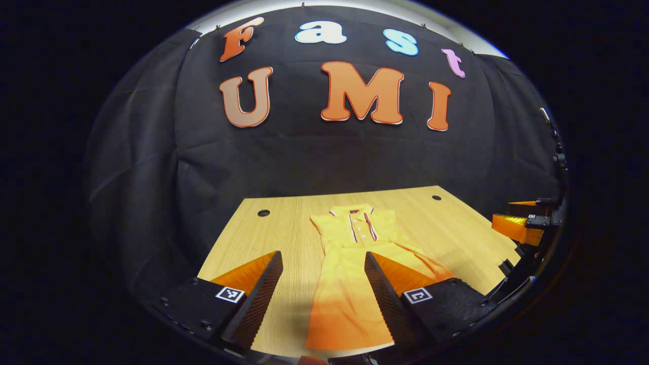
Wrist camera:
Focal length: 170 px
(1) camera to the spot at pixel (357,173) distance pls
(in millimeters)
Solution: Its depth is about 764 mm.
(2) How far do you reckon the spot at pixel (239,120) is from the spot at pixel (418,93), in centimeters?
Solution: Close to 87.8 cm.
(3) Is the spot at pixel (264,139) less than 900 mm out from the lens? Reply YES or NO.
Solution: YES
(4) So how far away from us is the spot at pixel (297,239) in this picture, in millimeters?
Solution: Its depth is about 520 mm.
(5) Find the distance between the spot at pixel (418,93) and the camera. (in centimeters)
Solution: 58.3 cm or so.
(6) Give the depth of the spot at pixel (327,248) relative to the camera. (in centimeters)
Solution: Approximately 46.6 cm.
